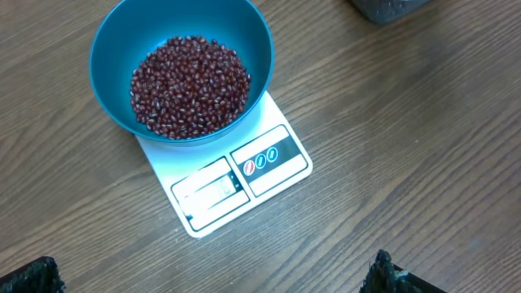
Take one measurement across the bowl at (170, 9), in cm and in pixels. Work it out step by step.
Physical size ≈ 16.5 cm
Edges: (90, 64), (273, 64)
Size in pixels = 273 − 90 = 183 px
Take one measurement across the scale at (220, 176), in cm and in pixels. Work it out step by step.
Physical size ≈ 15.1 cm
Edges: (165, 190), (288, 123)
Size in pixels = √((288 − 165)² + (190 − 123)²) = 140 px
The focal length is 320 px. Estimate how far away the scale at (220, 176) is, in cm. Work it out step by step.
Distance = focal length × physical size / size in pixels = 320 × 15.1 / 140 = 34.5 cm
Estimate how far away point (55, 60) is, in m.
0.412
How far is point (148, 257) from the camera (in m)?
0.341
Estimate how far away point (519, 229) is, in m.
0.330
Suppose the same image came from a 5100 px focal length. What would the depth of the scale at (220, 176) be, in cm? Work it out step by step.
Distance = focal length × physical size / size in pixels = 5100 × 15.1 / 140 = 550.1 cm
